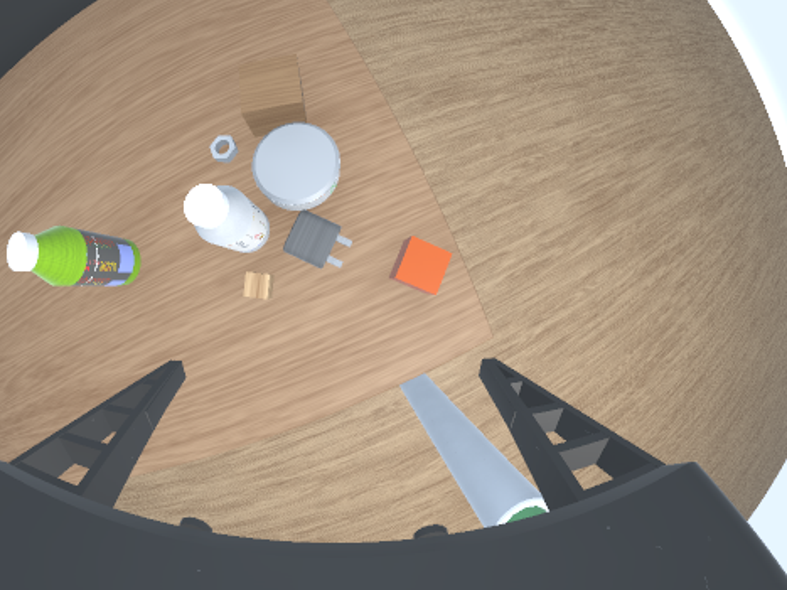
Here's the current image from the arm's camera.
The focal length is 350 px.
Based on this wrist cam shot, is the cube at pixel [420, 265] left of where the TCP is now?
Nope.
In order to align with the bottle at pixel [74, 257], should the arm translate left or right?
Left.
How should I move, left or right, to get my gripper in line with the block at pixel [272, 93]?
Left.
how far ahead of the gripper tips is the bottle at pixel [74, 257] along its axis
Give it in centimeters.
13.0 cm.
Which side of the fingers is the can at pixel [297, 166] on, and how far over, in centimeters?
3.9 cm to the left.
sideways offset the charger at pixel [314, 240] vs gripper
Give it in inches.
0.9 in to the left.
